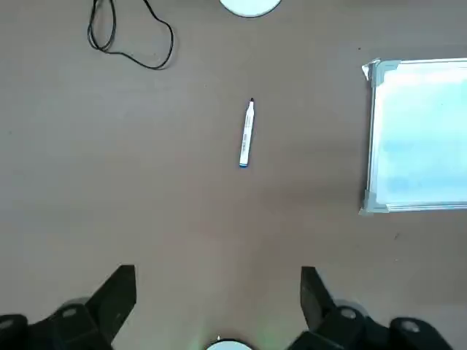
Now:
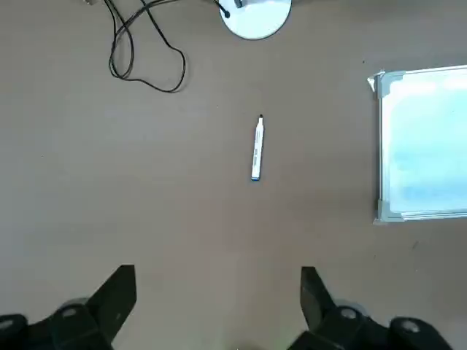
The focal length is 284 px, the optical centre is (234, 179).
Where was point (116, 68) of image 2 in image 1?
[95, 38]
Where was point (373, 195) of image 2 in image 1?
[361, 185]
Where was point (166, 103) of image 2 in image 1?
[150, 81]
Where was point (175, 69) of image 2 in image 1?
[162, 44]
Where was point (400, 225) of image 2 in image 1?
[385, 216]
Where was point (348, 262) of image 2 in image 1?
[332, 251]
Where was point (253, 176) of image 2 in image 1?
[241, 163]
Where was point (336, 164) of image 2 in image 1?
[325, 153]
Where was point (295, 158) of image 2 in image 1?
[285, 145]
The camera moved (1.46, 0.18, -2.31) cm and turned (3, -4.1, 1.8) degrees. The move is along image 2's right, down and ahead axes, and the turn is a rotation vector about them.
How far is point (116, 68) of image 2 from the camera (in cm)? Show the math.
Match in image 1: (95, 38)
Lens distortion: small
With the camera's turn undone = (95, 38) rotated by (-3, 4.1, -1.8) degrees = (118, 64)
Disparity in y = 64 - 68 = -4 px, too small to triangulate
Estimated depth: about 59.6 cm
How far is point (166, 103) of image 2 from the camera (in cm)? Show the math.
Match in image 1: (150, 81)
Lens distortion: small
With the camera's turn undone = (150, 81) rotated by (-3, 4.1, -1.8) degrees = (170, 101)
Disparity in x = 170 - 166 = 4 px, too small to triangulate
Estimated depth: about 59.8 cm
